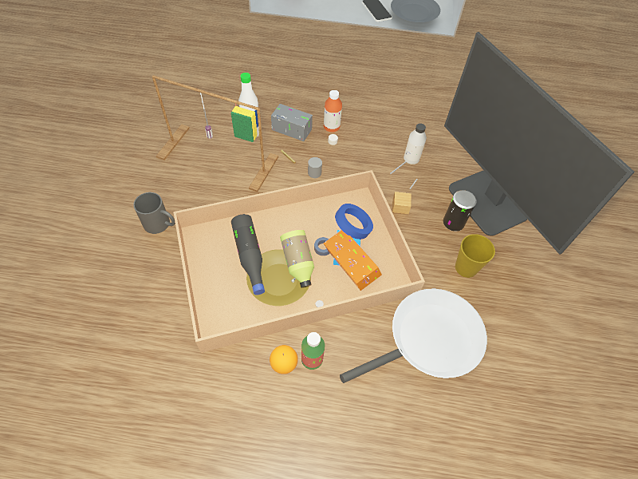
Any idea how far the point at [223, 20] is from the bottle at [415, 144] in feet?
It's about 3.4 ft.
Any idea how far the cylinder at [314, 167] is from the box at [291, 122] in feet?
It's about 0.6 ft.
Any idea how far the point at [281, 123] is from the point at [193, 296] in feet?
It's about 2.2 ft.
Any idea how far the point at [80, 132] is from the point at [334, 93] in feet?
It's about 2.8 ft.
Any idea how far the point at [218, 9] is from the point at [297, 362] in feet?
It's about 5.1 ft.
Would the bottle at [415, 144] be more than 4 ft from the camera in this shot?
yes
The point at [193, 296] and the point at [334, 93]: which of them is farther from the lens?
The point at [334, 93] lies farther out.
